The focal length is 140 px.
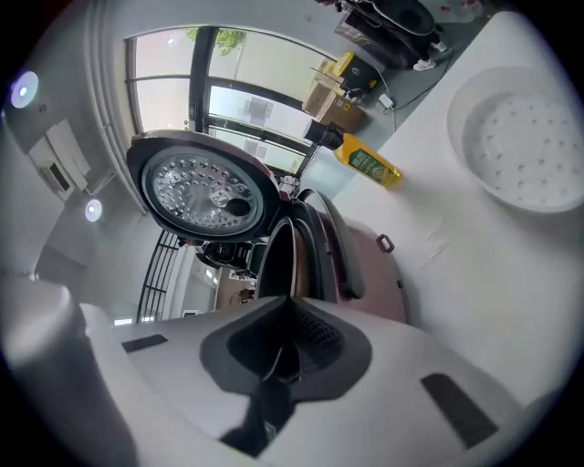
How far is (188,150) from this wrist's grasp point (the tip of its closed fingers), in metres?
0.205

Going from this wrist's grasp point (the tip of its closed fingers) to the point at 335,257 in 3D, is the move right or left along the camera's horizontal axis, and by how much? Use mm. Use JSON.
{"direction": "right", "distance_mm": 44}

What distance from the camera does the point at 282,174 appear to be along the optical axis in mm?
3268

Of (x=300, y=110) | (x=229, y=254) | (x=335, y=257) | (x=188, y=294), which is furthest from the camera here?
(x=188, y=294)

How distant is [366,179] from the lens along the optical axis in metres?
0.322

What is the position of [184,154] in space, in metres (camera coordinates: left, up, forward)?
(0.145, 0.103, 0.143)

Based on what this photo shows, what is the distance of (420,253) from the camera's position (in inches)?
6.58

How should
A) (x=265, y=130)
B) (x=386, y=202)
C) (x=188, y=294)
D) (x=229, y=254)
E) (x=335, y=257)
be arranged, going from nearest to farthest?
(x=335, y=257) < (x=386, y=202) < (x=229, y=254) < (x=265, y=130) < (x=188, y=294)

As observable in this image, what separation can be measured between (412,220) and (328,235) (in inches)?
7.09

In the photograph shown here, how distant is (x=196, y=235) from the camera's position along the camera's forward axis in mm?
303

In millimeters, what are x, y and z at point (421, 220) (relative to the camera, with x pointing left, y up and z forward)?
(-210, 18, 177)

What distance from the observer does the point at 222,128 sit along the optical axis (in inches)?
88.40

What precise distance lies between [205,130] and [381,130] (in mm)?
3179

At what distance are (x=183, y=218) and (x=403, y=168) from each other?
1.583 feet

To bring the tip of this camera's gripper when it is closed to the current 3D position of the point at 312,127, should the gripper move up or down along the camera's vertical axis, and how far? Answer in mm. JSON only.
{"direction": "up", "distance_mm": 210}

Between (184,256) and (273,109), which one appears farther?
(184,256)

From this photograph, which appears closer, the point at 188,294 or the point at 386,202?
the point at 386,202

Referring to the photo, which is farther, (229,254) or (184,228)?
(229,254)

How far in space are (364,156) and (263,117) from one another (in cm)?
288.0

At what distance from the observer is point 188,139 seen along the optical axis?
12.6cm

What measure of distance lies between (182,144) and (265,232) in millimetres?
227

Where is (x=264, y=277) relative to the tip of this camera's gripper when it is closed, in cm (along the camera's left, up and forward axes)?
(5.8, -5.3, 19.6)

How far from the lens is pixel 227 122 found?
215.9 cm

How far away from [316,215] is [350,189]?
11.35 inches

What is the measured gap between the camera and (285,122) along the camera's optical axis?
224.0 cm

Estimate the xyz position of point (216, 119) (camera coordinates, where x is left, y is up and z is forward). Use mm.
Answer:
(1503, 2210, 2080)

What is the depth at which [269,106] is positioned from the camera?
1.954 m
